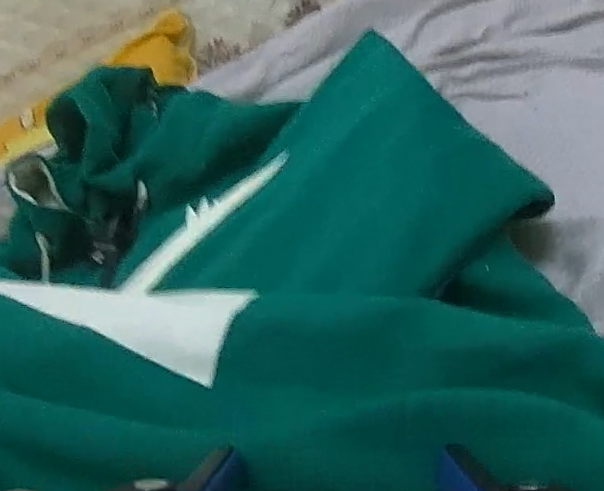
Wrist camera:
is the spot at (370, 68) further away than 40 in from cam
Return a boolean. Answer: False
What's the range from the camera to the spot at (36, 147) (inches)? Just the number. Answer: 29.9
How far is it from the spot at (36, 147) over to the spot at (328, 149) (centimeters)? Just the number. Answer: 55.6
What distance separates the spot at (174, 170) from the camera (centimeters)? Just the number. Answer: 51.6
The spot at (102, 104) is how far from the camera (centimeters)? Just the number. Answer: 55.5
